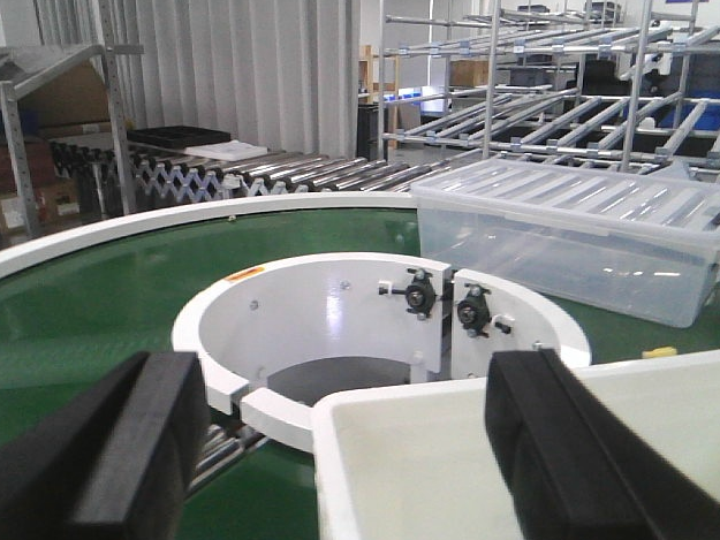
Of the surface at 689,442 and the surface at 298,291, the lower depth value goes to the surface at 689,442.
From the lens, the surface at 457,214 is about 117.0cm away.
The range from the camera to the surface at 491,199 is 109.3cm.
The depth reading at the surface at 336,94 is 267.5cm.
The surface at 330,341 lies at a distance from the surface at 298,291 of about 13.6cm.
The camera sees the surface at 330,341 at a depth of 122.8cm.
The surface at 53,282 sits 117.8cm from the camera.
